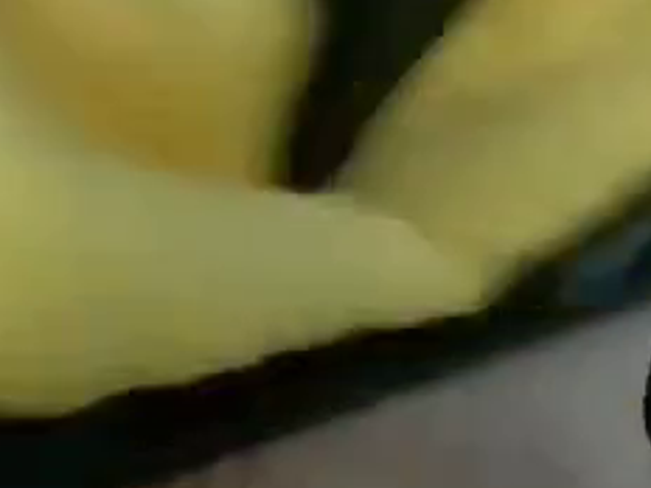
Estimate how far from the lens point column 649, row 290 is.
Answer: Point column 649, row 290 sits 13.8 cm from the camera.
Depth estimate for point column 523, row 349, please.
Answer: In this image, the depth of point column 523, row 349 is roughly 13.7 cm.
Need depth of point column 458, row 466 from the camera.
Answer: The estimated depth of point column 458, row 466 from the camera is 12.9 cm.
How far away from the viewer does point column 374, row 486 sit?
Answer: Point column 374, row 486 appears at a camera distance of 12.7 cm.
